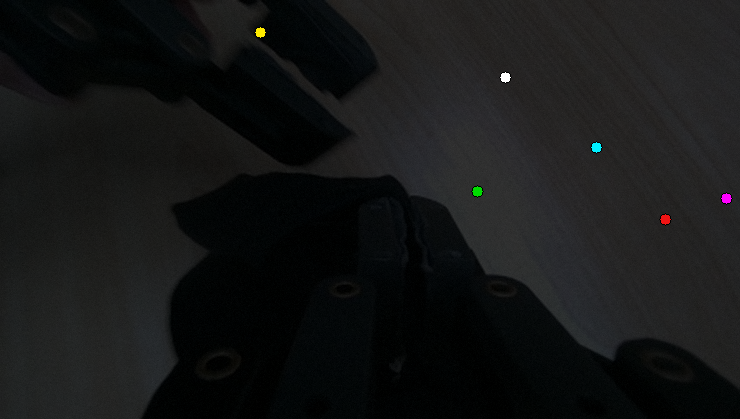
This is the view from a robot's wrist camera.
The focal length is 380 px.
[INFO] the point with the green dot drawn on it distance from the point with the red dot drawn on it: 7.4 cm
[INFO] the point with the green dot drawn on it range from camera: 16.7 cm
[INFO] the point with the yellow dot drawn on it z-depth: 12.9 cm
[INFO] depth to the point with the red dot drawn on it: 15.1 cm
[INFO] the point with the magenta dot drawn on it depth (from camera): 15.0 cm
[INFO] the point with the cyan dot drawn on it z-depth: 16.5 cm
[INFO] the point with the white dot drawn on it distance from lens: 18.4 cm
